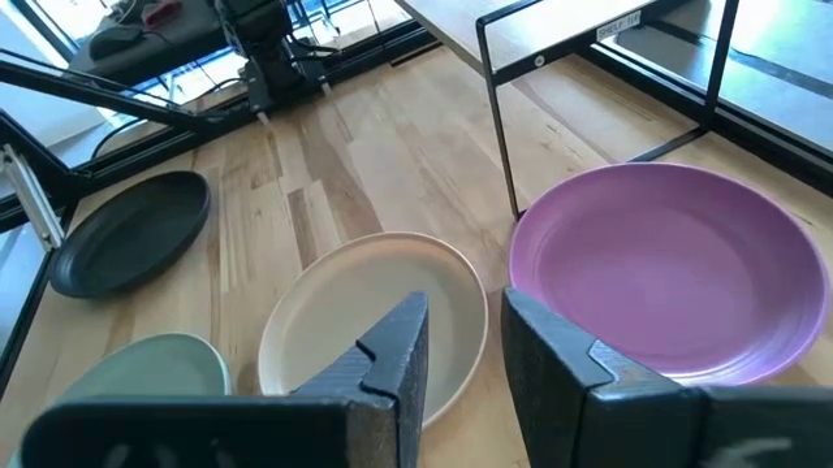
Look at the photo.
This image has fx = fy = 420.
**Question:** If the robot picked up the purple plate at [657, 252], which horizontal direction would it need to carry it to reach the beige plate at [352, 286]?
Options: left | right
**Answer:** left

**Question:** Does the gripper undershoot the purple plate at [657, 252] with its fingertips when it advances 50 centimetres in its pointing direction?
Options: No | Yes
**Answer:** No

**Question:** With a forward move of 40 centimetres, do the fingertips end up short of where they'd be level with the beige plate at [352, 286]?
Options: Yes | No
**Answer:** No

